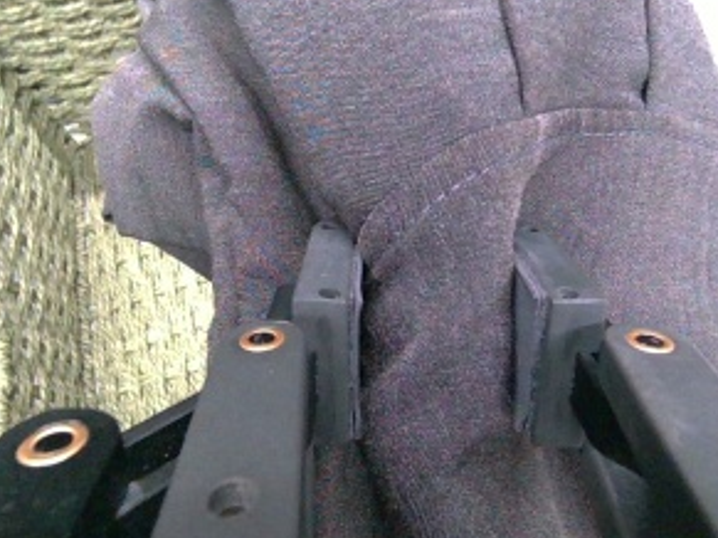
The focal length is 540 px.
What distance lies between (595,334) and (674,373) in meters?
0.016

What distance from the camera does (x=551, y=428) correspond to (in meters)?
0.087

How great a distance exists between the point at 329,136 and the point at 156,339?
22.3 cm

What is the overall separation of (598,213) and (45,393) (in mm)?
246

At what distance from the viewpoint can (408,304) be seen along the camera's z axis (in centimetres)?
9.7

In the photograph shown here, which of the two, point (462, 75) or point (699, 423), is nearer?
point (699, 423)

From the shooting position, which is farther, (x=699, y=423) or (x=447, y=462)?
(x=447, y=462)

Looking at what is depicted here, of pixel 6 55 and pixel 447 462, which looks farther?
pixel 6 55

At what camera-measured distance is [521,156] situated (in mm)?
100

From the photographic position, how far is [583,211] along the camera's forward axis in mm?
111

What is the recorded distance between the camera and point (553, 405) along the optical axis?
0.086 m

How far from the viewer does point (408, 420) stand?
9.3cm

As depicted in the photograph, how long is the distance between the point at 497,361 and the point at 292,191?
0.054m

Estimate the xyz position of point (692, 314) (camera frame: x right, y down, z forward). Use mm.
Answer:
(71, 10, 110)

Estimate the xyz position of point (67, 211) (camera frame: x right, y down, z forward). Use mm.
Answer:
(-165, -33, 313)

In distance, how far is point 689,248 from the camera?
11.2 centimetres

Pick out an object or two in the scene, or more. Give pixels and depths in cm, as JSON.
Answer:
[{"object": "garment", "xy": [460, 112], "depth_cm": 10.0}, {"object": "basket wall", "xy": [1, 211], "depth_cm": 25.1}]

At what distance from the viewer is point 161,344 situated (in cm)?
28.8
